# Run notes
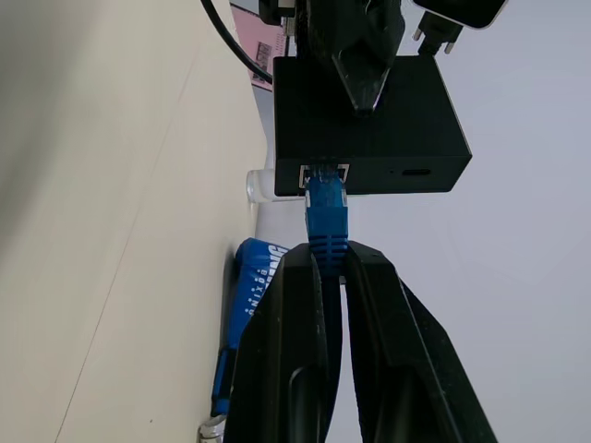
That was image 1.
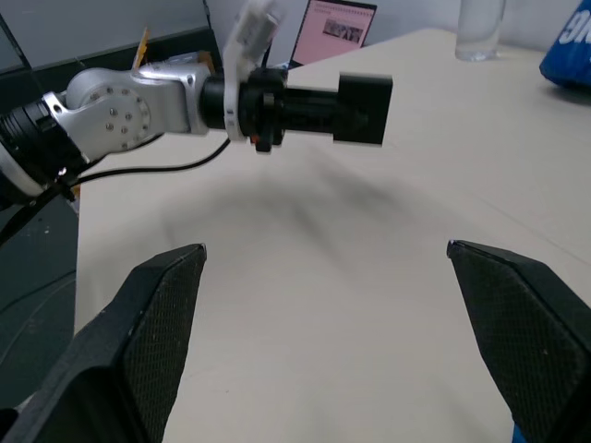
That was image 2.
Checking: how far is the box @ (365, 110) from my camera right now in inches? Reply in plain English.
Along the camera's viewing axis, the box @ (365, 110) is 11.6 inches out.
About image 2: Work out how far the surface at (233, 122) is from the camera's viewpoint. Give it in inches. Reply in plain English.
The surface at (233, 122) appears at a camera distance of 11.8 inches.
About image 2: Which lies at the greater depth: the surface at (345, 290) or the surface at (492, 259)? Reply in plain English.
From the camera's viewpoint, the farther of the surface at (345, 290) and the surface at (492, 259) is the surface at (345, 290).
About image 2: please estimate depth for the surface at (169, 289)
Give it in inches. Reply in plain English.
The surface at (169, 289) appears at a camera distance of 2.9 inches.
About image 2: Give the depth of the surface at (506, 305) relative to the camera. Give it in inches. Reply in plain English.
The camera sees the surface at (506, 305) at a depth of 3.0 inches.
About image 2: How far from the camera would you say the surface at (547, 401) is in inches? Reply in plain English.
The z-distance from the camera to the surface at (547, 401) is 2.5 inches.
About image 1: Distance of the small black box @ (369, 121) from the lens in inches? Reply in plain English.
Relative to the camera, the small black box @ (369, 121) sits at a depth of 4.5 inches.
